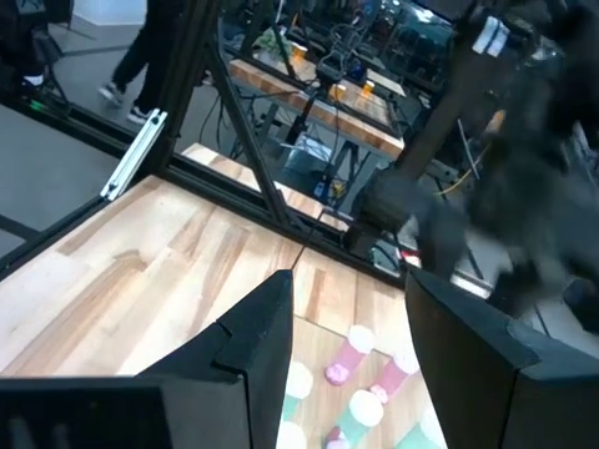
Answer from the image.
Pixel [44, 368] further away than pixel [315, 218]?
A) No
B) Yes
A) No
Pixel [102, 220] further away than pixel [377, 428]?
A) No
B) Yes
B) Yes
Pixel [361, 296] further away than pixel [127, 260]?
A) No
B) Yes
B) Yes
